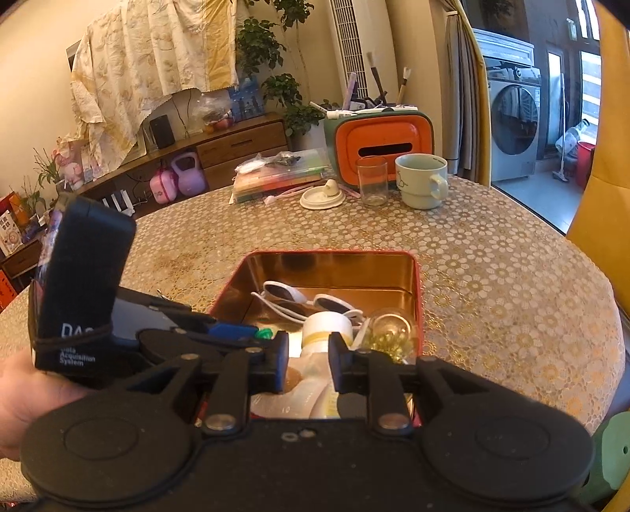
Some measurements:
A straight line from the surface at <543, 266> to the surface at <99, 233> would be 44 cm long.
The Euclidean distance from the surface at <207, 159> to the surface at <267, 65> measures 70 cm.
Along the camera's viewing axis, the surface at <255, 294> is 31 cm out.
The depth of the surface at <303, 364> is 20 cm.
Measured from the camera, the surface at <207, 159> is 152 cm away.
